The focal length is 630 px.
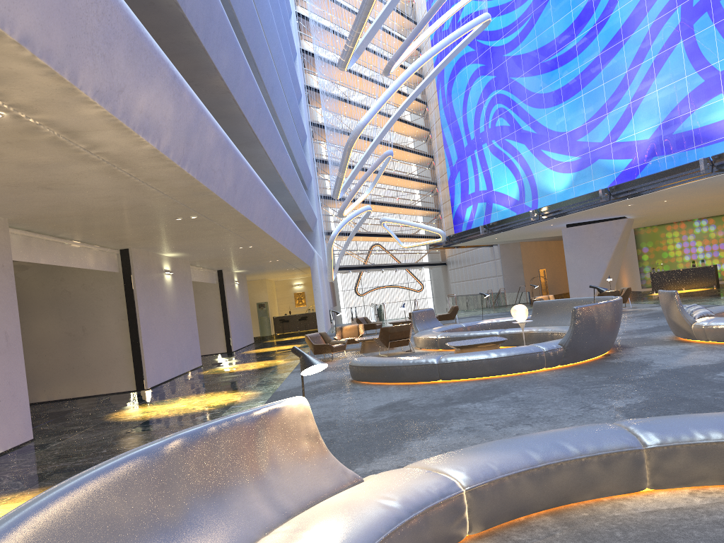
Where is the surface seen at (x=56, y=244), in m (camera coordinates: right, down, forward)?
(-5.86, -0.92, 12.01)

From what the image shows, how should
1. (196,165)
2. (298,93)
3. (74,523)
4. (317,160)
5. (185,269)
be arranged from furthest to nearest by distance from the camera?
(317,160) → (298,93) → (185,269) → (196,165) → (74,523)

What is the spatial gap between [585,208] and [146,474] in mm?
27237

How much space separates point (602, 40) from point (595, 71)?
125 cm

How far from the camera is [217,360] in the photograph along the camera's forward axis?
22259mm

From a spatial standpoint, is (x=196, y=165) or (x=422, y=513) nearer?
(x=422, y=513)

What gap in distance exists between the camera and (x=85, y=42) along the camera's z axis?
480cm

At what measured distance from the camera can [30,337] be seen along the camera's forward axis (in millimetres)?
15076

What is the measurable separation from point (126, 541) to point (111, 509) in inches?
5.9

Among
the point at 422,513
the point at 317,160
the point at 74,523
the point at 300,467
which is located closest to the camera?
the point at 74,523

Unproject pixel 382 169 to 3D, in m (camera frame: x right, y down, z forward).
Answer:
(1.01, -5.96, 30.21)

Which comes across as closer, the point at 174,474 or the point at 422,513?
the point at 174,474

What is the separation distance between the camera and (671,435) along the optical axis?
420 cm

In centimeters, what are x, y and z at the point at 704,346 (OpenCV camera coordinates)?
(593, 93, 1085)

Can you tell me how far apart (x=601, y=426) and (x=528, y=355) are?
576 centimetres

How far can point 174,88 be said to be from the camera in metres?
6.79

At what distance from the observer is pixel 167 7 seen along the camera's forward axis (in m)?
10.4

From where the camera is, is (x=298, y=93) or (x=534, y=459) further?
(x=298, y=93)

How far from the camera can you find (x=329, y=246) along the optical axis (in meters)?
32.1

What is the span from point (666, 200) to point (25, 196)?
25.6 m

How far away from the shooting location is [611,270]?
32.2m

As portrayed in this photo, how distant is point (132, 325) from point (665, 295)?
463 inches

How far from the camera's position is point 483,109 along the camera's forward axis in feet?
118
